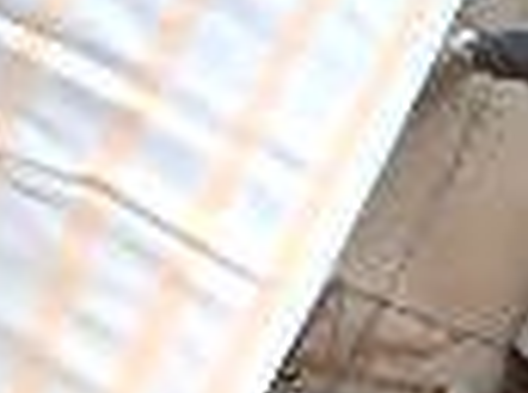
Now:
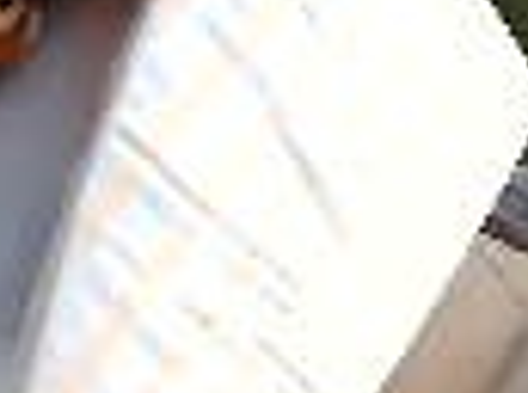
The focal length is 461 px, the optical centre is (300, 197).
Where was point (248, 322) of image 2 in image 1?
[61, 151]
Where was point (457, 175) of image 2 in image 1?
out of view
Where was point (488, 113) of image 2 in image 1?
out of view
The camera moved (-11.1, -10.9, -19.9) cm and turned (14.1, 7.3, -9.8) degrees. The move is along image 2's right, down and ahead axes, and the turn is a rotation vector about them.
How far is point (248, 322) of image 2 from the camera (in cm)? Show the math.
Match in image 1: (61, 151)
Lens distortion: too large to triangulate
Depth ≈ 41.8 cm
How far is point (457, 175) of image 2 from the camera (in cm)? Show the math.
Match in image 1: out of view, so can't triangulate
Depth ≈ 52.1 cm
